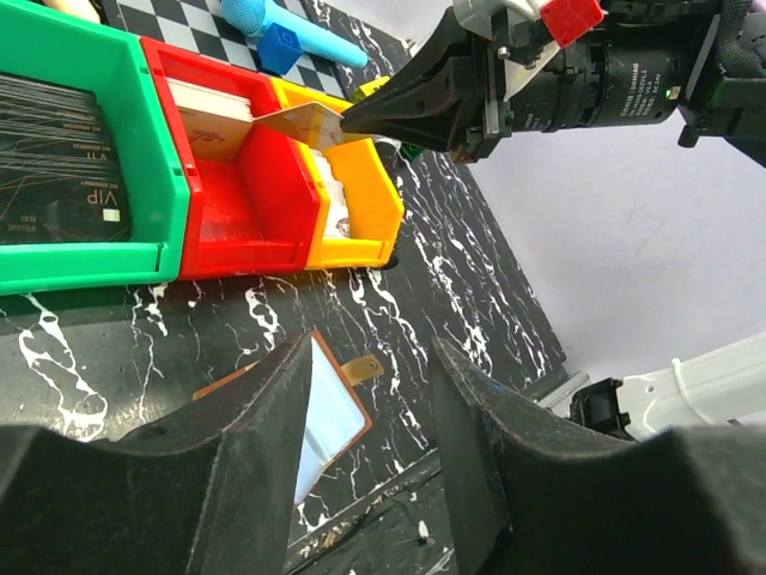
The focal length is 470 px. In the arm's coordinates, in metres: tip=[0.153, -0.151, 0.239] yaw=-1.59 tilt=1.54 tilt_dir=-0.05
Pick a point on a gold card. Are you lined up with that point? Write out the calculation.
Gold card: pixel (312, 125)
Where the gripper would land if it went straight down: (119, 486)
Error right in the image ≈ 0.017 m
Error up in the image ≈ 0.232 m
Image right, in the arm's axes = (cos(yaw), sin(yaw)) = (cos(-1.59), sin(-1.59)) = (-0.019, -1.000)
Image up, in the arm's axes = (-sin(yaw), cos(yaw)) = (1.000, -0.019)
Move = error right × image right + error up × image up = 0.017 × (-0.019, -1.000) + 0.232 × (1.000, -0.019) = (0.232, -0.021) m
Goal = tip + move = (0.153, -0.151) + (0.232, -0.021) = (0.385, -0.172) m
Distance to move = √(0.232² + (-0.021)²) = 0.233 m
Lined up (within 0.02 m)? 0.233 ≥ 0.02, so no
